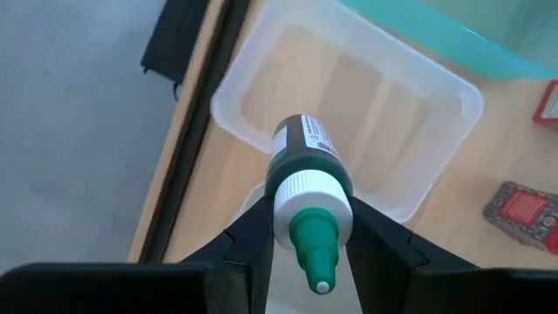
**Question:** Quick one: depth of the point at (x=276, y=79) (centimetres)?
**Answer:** Its depth is about 27.9 centimetres.

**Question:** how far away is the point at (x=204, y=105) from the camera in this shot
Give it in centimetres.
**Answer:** About 27.2 centimetres.

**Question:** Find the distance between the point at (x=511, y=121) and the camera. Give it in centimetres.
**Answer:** The camera is 27.7 centimetres from the point at (x=511, y=121).

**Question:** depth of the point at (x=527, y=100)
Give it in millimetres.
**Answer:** The depth is 274 millimetres.

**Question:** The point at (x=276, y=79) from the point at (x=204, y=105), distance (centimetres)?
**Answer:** Estimated: 7.5 centimetres.

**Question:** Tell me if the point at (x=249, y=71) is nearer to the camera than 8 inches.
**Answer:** no

